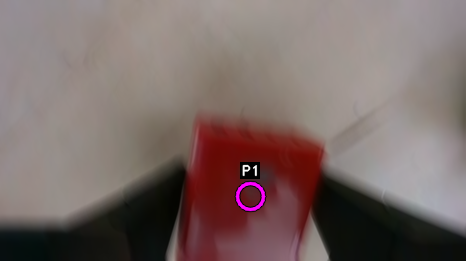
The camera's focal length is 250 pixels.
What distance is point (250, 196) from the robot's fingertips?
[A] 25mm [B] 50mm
A
